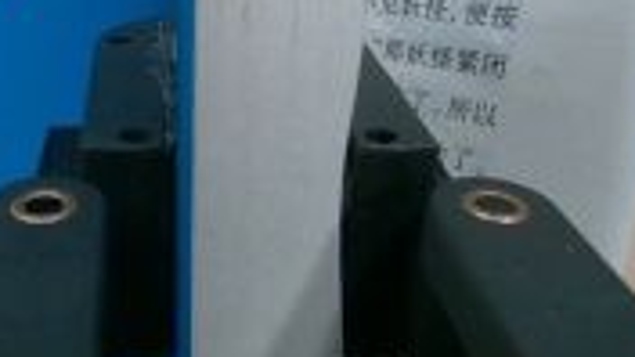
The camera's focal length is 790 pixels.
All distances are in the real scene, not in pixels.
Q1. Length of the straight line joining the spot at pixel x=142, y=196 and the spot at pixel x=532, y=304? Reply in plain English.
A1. The straight-line distance between the spot at pixel x=142, y=196 and the spot at pixel x=532, y=304 is 0.038 metres.

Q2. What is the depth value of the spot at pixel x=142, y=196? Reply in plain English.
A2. The range from the camera to the spot at pixel x=142, y=196 is 0.081 metres.

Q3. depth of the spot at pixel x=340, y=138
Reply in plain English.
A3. From the viewpoint of this photo, the spot at pixel x=340, y=138 is 0.080 metres away.

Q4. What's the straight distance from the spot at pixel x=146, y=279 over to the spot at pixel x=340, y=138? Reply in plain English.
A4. A straight line from the spot at pixel x=146, y=279 to the spot at pixel x=340, y=138 would be 0.026 metres long.

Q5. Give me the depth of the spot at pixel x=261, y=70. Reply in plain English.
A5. From the viewpoint of this photo, the spot at pixel x=261, y=70 is 0.075 metres away.

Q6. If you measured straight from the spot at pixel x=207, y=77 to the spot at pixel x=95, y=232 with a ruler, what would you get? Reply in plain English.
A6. As the crow flies, the spot at pixel x=207, y=77 to the spot at pixel x=95, y=232 is 0.018 metres.

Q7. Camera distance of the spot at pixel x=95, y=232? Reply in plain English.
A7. From where the picture was taken, the spot at pixel x=95, y=232 is about 0.071 metres away.

